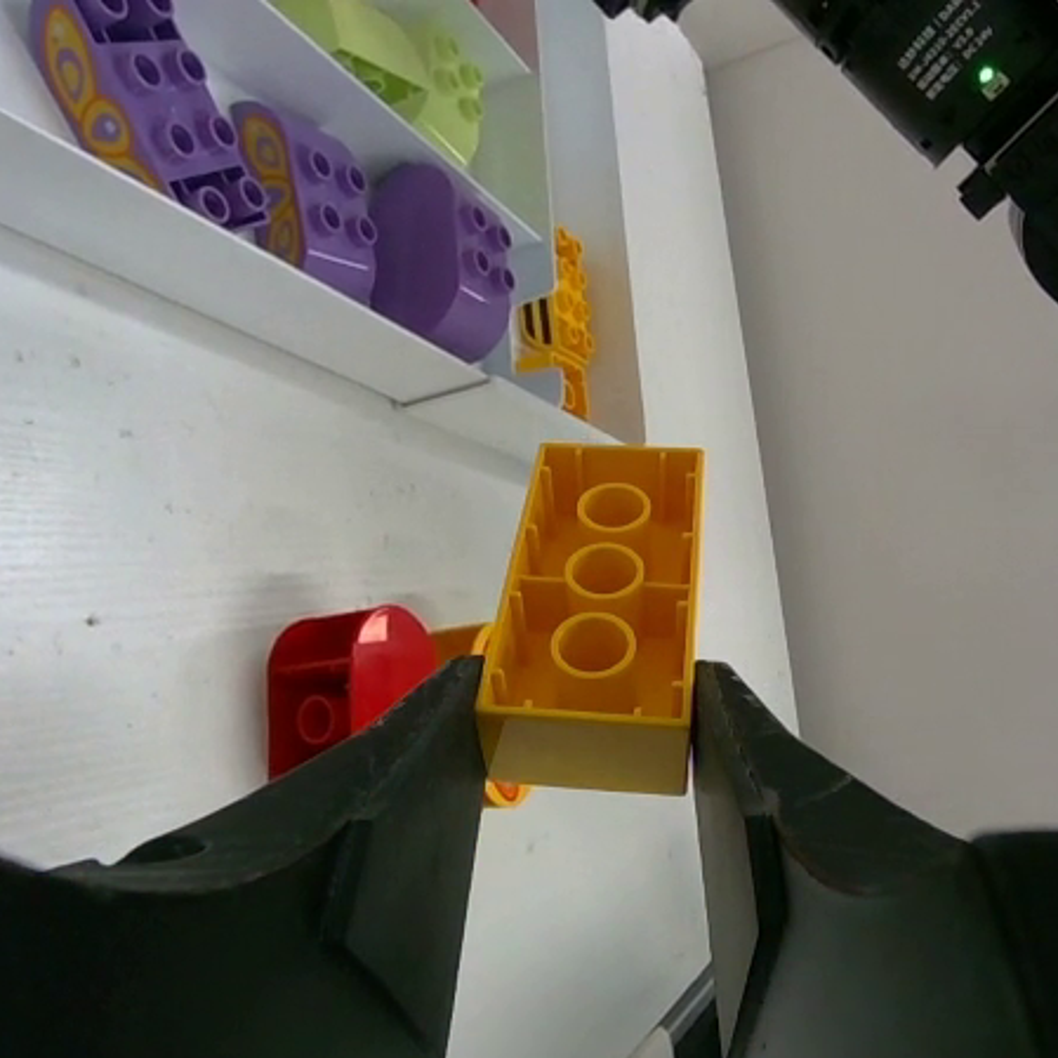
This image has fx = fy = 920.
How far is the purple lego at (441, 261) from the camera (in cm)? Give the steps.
Real size ≈ 6.0 cm
Endpoints: (439, 167), (444, 346)
Size in the image = √((444 − 439)² + (346 − 167)²) = 179 px
Depth = focal length × real size ÷ size in the image = 920 × 6.0 ÷ 179 = 30.8 cm
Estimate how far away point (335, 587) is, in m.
0.29
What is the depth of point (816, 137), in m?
0.83
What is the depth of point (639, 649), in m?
0.15
